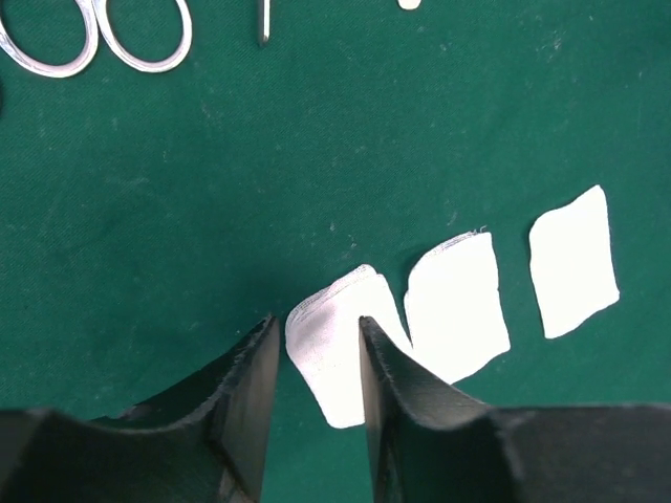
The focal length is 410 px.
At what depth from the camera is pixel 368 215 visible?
0.16 metres

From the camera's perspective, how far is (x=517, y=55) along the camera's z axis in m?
0.17

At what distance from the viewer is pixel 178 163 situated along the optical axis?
136 millimetres

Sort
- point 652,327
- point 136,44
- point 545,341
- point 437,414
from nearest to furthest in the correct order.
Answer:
point 437,414
point 136,44
point 545,341
point 652,327

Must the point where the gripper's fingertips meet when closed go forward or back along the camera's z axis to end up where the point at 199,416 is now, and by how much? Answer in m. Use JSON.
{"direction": "back", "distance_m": 0.082}

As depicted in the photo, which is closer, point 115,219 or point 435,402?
point 435,402

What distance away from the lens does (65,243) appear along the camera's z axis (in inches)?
5.19

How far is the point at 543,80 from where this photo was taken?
0.564ft

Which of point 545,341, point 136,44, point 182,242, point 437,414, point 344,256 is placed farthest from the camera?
point 545,341

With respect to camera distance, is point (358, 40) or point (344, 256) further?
point (344, 256)

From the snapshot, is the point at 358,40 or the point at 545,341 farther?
the point at 545,341

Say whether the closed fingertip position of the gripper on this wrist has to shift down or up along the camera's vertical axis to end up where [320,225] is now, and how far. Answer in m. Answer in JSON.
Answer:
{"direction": "up", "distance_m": 0.036}

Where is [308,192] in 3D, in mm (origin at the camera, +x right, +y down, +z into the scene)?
(-13, -23, 153)

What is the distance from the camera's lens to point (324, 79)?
0.14 metres

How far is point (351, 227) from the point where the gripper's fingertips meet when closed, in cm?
4.0

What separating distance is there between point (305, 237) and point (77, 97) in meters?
0.09

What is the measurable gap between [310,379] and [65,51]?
0.469ft

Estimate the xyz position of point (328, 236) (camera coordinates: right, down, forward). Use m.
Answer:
(-0.005, -0.007, 0.160)

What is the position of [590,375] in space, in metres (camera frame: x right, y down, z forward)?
(0.145, 0.070, 0.236)

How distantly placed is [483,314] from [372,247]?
6.9 centimetres

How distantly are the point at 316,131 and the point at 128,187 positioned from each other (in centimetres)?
6.6

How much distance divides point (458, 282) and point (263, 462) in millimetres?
113

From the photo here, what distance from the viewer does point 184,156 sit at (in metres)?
0.14

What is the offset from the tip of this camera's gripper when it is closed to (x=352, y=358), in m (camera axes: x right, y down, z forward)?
(0.013, 0.021, 0.030)

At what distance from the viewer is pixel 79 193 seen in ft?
0.42

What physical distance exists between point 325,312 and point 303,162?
0.199 feet

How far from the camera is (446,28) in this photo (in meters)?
0.15
